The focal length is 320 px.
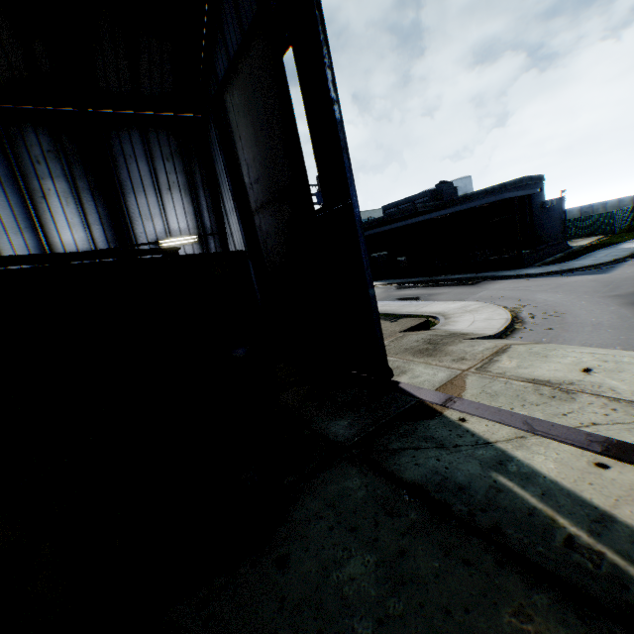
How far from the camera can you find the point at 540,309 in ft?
48.4

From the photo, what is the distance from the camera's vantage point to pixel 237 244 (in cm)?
1456

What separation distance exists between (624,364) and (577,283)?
13.2 meters

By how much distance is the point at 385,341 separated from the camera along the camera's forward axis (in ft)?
42.3

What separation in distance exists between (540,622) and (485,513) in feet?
4.29

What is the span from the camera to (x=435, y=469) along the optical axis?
5.39 m

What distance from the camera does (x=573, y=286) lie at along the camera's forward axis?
1738cm

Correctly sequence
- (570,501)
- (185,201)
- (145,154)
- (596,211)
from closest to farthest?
(570,501) < (145,154) < (185,201) < (596,211)

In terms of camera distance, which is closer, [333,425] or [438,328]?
[333,425]

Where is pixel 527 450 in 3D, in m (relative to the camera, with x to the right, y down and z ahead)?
(3.55, 2.25, 5.35)

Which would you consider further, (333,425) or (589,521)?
(333,425)

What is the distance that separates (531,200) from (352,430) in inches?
1099

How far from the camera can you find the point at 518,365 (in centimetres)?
839

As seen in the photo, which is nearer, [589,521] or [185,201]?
[589,521]

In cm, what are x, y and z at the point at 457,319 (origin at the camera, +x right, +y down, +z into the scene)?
(683, 12, 1544)

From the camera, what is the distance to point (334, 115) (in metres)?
7.59

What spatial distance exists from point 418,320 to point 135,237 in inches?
517

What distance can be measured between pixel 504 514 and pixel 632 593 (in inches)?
50.7

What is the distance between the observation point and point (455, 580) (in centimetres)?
363

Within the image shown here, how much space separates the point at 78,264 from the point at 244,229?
9.95 metres

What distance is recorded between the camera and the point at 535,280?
20797mm

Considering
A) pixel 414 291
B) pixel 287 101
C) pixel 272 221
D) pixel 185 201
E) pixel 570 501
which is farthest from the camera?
pixel 414 291

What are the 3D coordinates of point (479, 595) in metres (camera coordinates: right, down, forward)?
(1.76, 3.02, 3.43)
